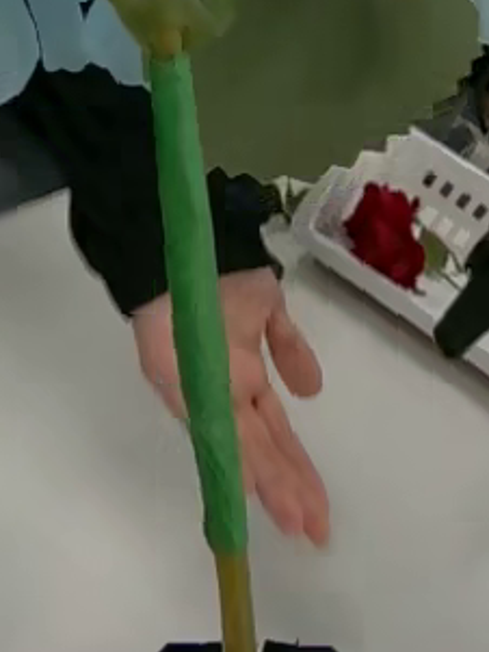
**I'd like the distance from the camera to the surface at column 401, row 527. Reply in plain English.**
From the viewpoint of this photo, the surface at column 401, row 527 is 65.5 centimetres away.

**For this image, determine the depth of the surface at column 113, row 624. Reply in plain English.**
In this image, the depth of the surface at column 113, row 624 is roughly 48.9 centimetres.

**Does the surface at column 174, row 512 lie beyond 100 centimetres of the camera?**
No.

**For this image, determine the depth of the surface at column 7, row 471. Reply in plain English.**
The surface at column 7, row 471 has a depth from the camera of 53.4 centimetres.

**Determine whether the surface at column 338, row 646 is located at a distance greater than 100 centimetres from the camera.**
No.

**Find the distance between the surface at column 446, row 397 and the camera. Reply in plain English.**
Along the camera's viewing axis, the surface at column 446, row 397 is 82.2 centimetres out.

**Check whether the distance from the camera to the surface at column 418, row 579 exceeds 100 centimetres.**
No.

